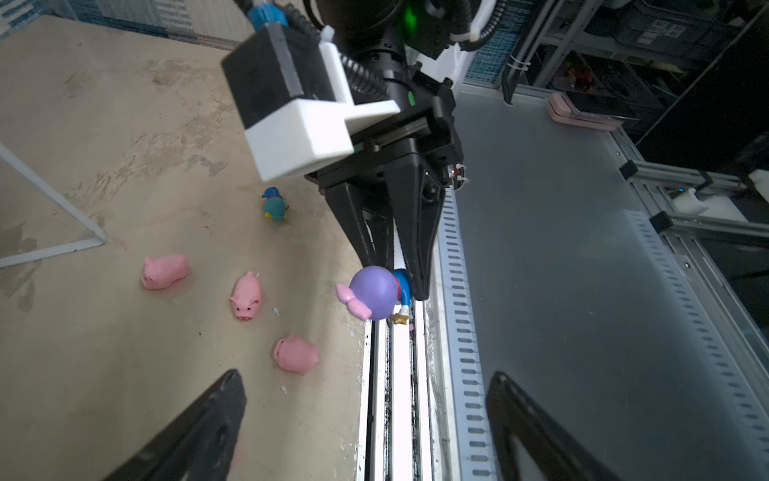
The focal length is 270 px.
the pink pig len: 5 cm.
